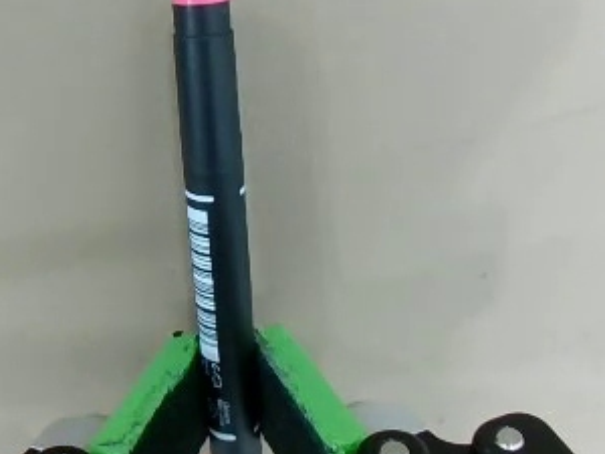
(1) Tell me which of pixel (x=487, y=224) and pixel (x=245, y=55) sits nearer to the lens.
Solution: pixel (x=245, y=55)
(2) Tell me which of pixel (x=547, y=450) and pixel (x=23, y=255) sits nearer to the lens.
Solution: pixel (x=547, y=450)
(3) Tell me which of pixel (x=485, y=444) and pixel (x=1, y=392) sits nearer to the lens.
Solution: pixel (x=485, y=444)
